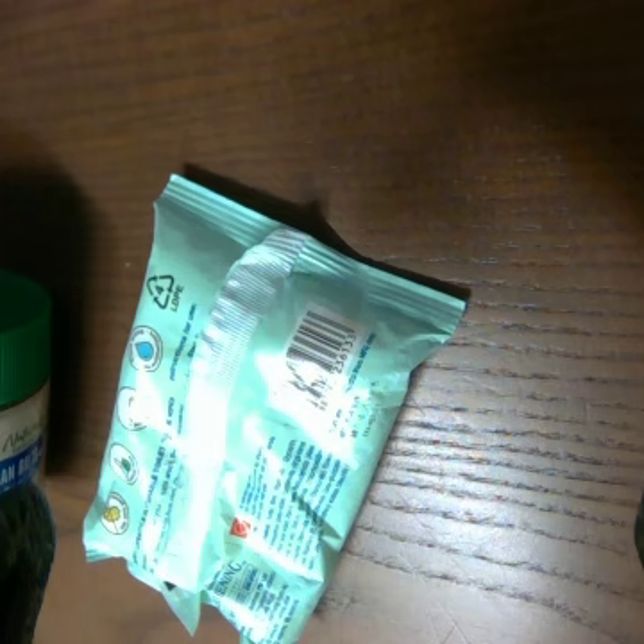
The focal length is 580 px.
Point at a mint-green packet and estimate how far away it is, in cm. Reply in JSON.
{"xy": [281, 338], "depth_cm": 14.3}
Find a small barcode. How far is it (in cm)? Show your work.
Pixel: (322, 342)
Edges: (301, 390), (334, 317)
Apparent size = √((334 - 301)² + (390 - 317)²) = 80 px
Actual size ≈ 2.0 cm
Distance from the camera = focal length × actual size / apparent size = 580 × 2.0 / 80 = 14.5 cm
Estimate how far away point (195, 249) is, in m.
0.152
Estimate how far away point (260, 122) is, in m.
0.151
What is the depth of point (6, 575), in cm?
8.3
